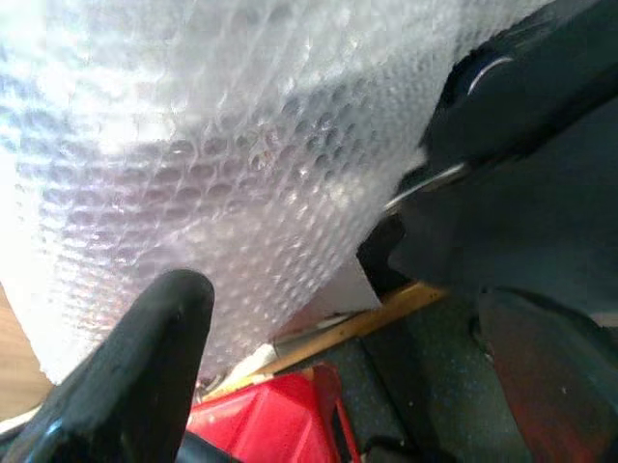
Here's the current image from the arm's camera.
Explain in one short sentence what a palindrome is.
A palindrome is a word or phrase that reads the same forwards and backwards, such as "level".
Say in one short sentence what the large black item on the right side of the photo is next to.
The large black item is next to the sheet of bubble wrap.
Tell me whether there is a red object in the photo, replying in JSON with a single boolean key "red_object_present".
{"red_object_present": true}
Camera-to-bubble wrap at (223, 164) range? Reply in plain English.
11.7 centimeters or so.
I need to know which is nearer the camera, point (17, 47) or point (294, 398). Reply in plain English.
Point (17, 47), it seems.
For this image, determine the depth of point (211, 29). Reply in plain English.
It's 9.3 centimeters away.
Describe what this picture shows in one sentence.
A close-up view shows a large sheet of clear bubble wrap with black gripper fingers in front of it, a shiny red object below, and dark items on the right.
